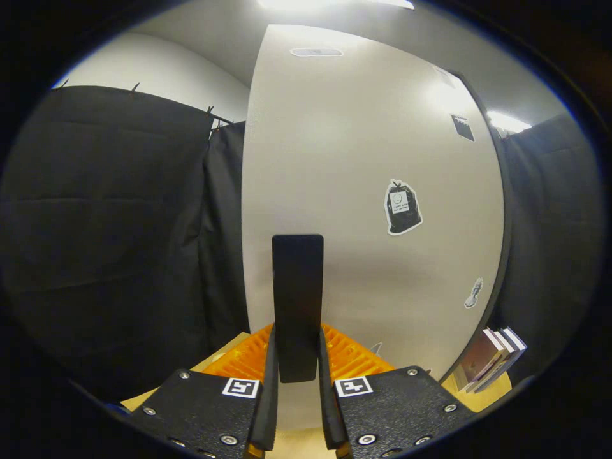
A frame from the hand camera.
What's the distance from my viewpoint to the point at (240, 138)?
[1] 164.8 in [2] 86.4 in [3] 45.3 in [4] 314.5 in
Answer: 3
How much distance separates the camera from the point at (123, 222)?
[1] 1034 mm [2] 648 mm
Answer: 2
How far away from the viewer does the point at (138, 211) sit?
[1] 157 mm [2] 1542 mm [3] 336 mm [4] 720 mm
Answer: 4
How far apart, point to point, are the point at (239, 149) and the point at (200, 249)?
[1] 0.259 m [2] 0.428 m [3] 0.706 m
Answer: 3
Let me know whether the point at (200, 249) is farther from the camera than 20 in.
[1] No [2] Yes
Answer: 2
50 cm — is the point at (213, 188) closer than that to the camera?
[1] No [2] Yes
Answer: 1
